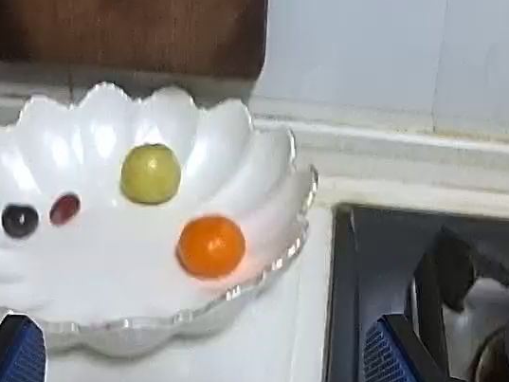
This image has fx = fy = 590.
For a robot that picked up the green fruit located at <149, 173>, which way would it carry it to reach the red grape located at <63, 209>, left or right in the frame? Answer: Left.
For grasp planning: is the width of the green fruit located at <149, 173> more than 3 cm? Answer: Yes.
